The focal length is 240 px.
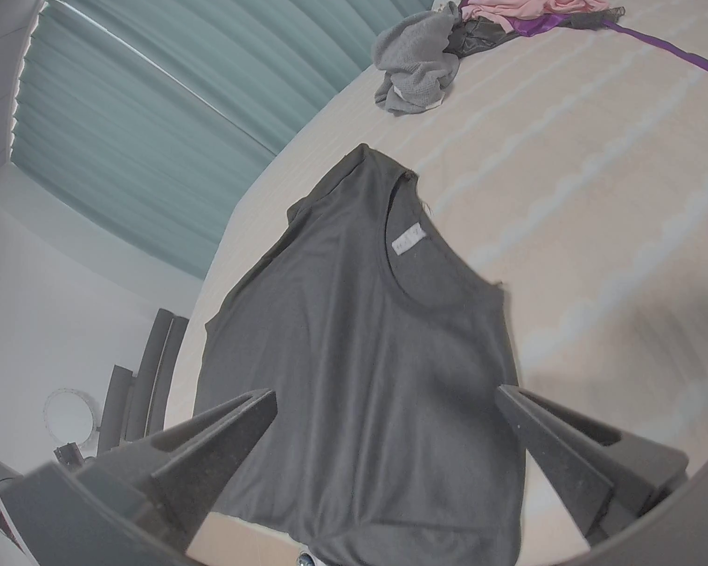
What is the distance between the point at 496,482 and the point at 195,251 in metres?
2.75

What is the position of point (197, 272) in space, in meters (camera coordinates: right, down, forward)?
(-1.743, -0.107, 2.449)

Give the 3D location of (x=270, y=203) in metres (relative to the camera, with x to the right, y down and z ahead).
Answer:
(-0.260, -0.241, 0.709)

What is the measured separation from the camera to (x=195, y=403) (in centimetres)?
47.0

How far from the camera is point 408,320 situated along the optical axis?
17.9 centimetres

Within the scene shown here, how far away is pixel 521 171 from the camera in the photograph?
16.0 cm

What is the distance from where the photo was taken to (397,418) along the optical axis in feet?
0.49

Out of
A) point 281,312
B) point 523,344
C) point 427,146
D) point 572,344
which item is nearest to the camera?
point 572,344

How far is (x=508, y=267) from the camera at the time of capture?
0.471 ft

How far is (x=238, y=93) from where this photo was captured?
46.83 inches

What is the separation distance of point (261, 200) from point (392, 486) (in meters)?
0.93

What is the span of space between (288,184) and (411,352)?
2.113 feet

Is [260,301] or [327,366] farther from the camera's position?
[260,301]

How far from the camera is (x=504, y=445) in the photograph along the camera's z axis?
100mm

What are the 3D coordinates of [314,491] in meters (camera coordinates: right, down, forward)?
(-0.038, 0.175, 0.167)

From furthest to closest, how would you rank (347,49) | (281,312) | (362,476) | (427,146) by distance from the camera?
(347,49)
(281,312)
(427,146)
(362,476)

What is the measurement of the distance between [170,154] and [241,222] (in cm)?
123.4

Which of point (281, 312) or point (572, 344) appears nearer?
point (572, 344)

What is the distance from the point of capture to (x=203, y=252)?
224.3 centimetres

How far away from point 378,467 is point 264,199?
33.76 inches

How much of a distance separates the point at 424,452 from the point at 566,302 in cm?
12.4

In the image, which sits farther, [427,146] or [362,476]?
[427,146]

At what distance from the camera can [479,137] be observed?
208 millimetres
